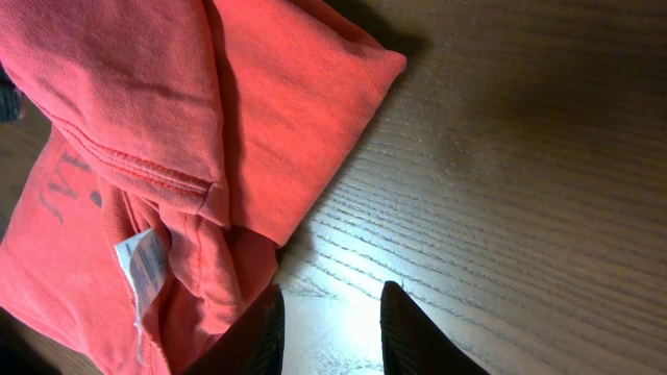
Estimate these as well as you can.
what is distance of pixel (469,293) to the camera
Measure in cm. Pixel (469,293) sits about 16.4 cm away.
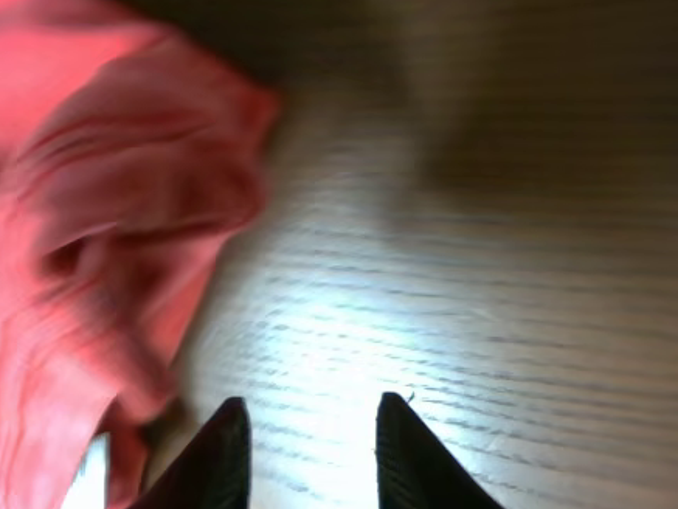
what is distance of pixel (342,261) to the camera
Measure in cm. Pixel (342,261) sits about 14.6 cm away.
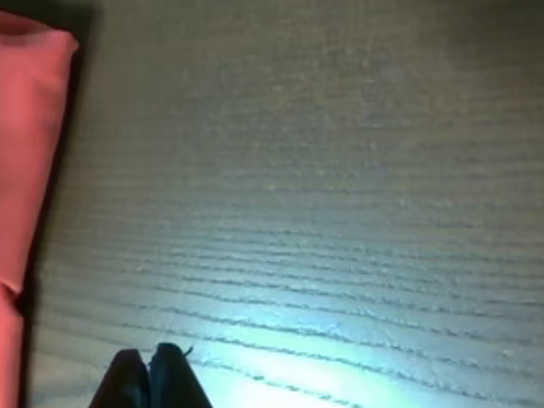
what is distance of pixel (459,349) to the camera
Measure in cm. Pixel (459,349) sits about 21.9 cm away.
